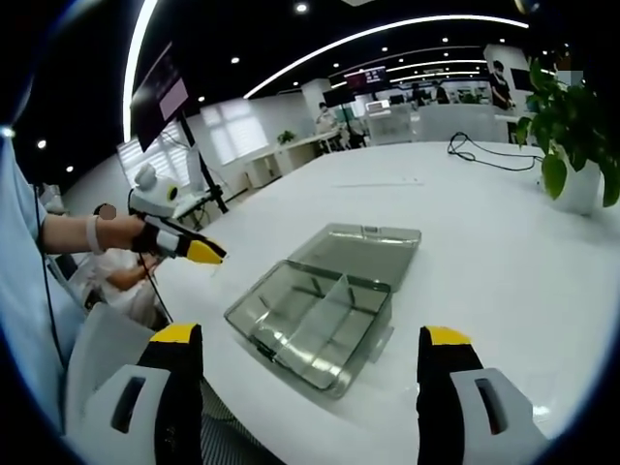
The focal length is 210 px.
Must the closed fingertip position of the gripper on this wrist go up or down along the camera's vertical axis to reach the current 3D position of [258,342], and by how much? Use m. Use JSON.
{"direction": "down", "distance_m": 0.045}

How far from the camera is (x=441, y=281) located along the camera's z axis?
215 millimetres

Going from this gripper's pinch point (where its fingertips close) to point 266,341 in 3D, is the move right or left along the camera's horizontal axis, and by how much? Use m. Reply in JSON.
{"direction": "left", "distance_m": 0.059}

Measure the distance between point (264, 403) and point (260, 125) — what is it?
19.814ft

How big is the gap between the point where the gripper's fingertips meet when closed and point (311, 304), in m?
0.141

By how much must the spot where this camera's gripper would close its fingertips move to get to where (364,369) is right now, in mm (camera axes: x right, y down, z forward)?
(48, 67, 38)

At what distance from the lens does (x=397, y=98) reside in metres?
4.464

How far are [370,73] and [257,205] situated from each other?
100.90 inches

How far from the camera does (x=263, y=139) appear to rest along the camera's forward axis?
516.4 cm

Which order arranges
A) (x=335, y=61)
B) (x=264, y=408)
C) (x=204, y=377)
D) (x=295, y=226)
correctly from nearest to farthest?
(x=264, y=408)
(x=204, y=377)
(x=295, y=226)
(x=335, y=61)

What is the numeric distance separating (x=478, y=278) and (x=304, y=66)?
5919 mm

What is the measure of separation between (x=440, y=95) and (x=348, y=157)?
5.362 m

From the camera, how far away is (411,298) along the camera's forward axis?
214 mm

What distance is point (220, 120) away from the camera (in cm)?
432.0

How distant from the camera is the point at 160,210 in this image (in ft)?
0.820

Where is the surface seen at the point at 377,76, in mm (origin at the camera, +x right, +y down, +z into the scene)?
(870, -2111, 1963)

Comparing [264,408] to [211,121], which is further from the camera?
[211,121]

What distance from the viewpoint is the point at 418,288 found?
223 millimetres

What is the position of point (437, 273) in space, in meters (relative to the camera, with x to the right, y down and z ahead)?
(0.164, 0.048, 0.227)

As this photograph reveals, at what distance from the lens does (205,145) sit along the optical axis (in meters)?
4.219

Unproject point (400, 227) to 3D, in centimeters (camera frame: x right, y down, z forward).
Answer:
(16.1, -1.8, 34.3)

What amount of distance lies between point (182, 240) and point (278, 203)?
46.7 cm

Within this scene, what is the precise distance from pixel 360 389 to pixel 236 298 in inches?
9.86

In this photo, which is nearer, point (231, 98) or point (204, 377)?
point (204, 377)

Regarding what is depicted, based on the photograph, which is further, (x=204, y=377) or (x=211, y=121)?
(x=211, y=121)

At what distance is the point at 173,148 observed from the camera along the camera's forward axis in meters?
3.772

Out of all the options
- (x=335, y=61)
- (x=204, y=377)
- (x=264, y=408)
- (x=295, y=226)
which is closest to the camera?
(x=264, y=408)
